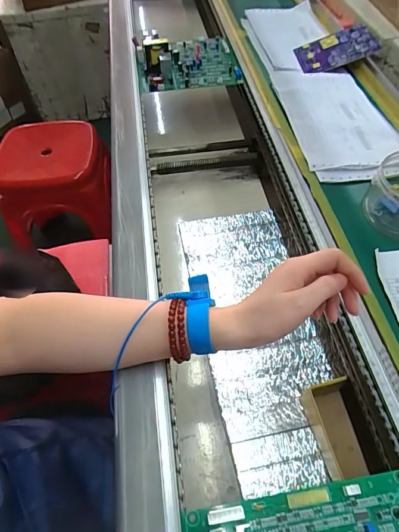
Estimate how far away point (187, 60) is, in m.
0.645
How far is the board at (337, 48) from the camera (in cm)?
62.8
